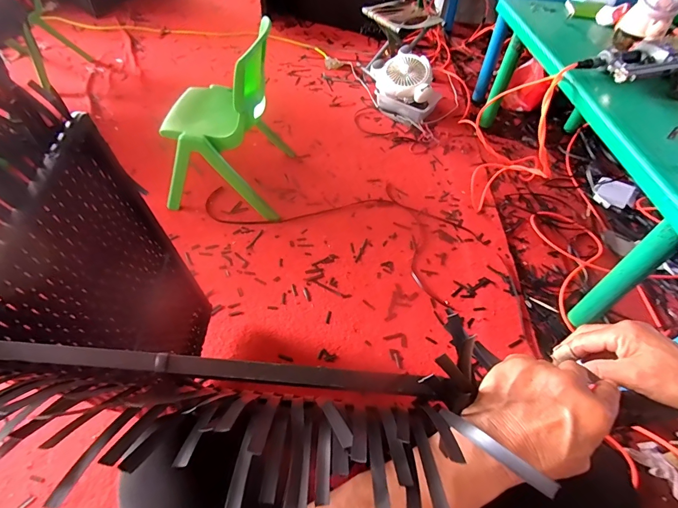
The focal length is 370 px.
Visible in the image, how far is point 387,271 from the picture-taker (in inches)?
45.51

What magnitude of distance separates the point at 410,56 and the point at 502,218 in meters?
0.882

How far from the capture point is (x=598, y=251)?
122.0 centimetres

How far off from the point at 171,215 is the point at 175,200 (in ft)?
0.178

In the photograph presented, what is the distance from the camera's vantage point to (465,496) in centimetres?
24.0

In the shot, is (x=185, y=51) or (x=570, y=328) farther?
(x=185, y=51)

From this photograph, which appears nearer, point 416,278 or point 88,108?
point 416,278

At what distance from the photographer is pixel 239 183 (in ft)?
3.852

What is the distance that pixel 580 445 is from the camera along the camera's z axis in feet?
0.804

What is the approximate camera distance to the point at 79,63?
6.324 ft

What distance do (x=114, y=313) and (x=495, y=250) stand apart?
3.586 ft

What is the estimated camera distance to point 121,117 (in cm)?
162.2

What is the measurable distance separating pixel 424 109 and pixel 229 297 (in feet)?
3.991

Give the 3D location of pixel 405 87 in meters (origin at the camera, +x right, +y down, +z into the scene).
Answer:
(0.304, -0.763, 1.670)

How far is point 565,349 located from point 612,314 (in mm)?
956

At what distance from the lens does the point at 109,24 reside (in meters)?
2.231

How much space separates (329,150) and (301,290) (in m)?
0.708

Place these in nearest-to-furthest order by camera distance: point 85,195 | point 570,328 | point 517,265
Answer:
point 85,195, point 570,328, point 517,265

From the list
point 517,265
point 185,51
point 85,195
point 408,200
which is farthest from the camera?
point 185,51

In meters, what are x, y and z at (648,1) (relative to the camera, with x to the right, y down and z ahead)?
(0.866, -0.709, 1.024)

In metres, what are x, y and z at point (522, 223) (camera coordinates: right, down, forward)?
(0.665, -0.111, 1.325)

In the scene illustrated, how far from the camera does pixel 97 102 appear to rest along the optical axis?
165.0 cm
